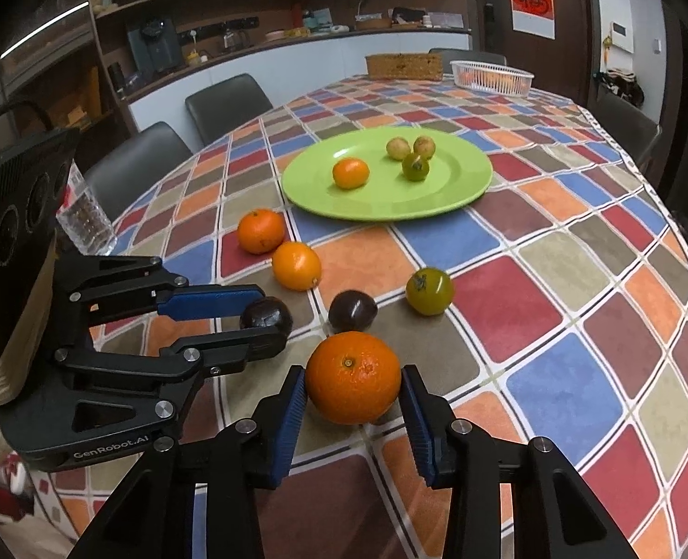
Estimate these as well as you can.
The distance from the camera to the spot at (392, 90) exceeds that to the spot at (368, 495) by 0.531 meters.
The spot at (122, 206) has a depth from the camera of 0.663 meters.
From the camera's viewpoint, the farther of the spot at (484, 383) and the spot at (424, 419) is the spot at (484, 383).
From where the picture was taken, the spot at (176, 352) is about 0.098 meters away.
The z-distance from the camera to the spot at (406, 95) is 0.581 meters.
